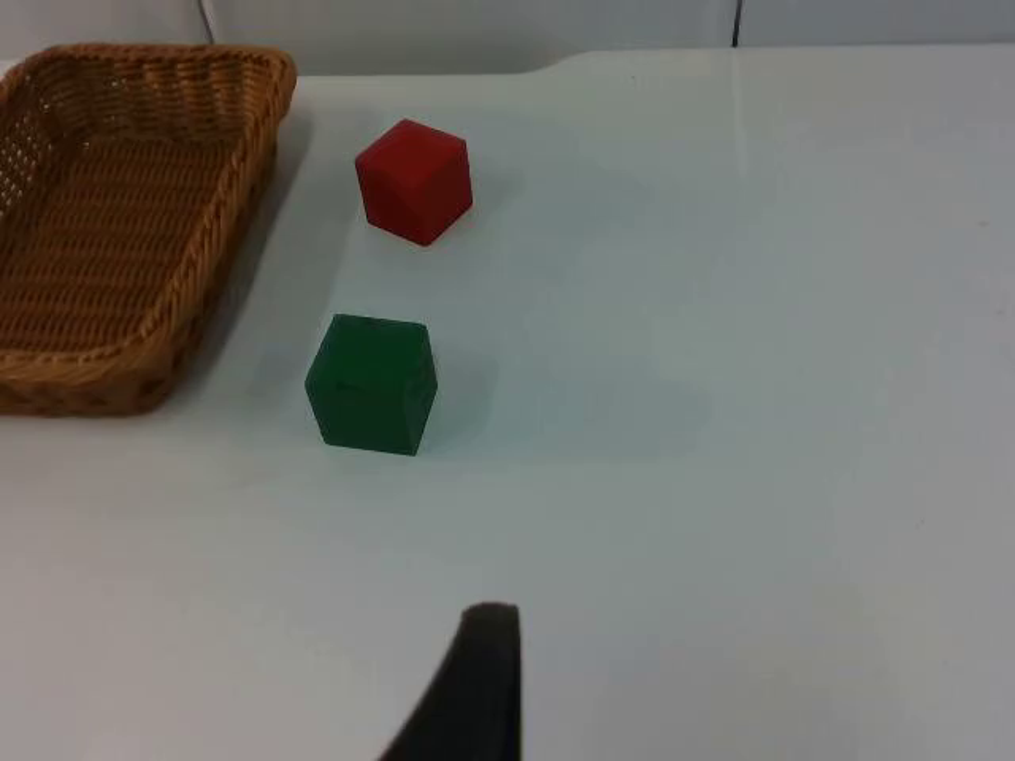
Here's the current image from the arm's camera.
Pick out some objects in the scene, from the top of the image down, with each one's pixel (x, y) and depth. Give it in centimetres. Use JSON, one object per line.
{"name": "brown wicker basket", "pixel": [132, 178], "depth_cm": 64.6}
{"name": "red cube", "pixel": [414, 181], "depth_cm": 56.4}
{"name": "green cube", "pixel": [371, 384], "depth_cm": 46.1}

